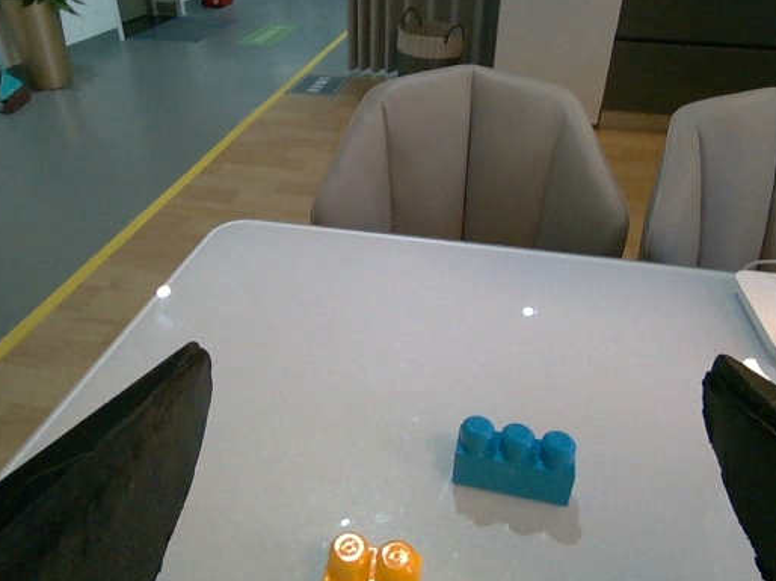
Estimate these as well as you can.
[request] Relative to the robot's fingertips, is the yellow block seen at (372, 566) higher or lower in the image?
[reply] Lower.
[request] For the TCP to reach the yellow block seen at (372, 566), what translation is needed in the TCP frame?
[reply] 2.6 centimetres to the left, 30.6 centimetres down and 15.4 centimetres forward.
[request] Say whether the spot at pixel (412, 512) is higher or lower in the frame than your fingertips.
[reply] Lower.
